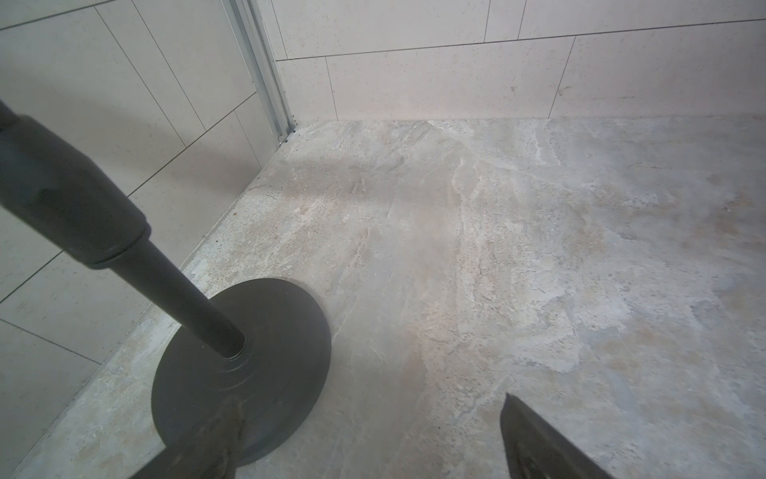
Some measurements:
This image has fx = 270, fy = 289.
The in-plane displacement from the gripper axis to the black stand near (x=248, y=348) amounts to 81 mm left and 43 mm down.
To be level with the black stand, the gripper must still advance 64 mm.
